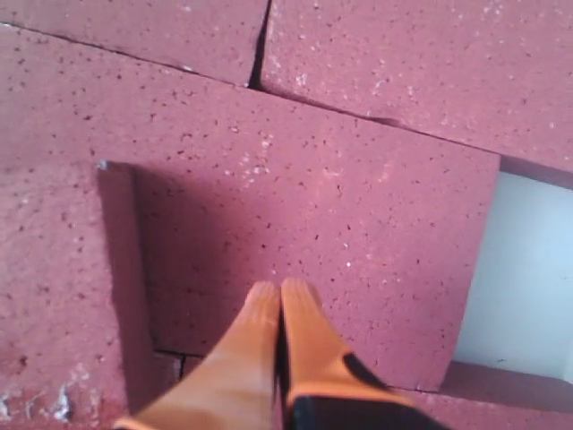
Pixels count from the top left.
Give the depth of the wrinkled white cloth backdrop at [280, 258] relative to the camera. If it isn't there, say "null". null
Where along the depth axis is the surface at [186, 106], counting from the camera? roughly 19.0 centimeters
